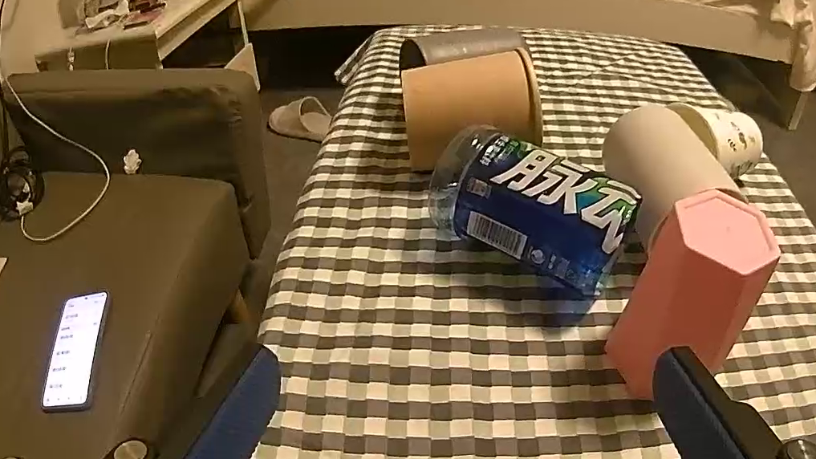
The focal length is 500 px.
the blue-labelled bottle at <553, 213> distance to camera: 10 inches
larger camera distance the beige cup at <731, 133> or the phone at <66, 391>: The phone
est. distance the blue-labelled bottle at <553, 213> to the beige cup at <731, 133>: 7 inches
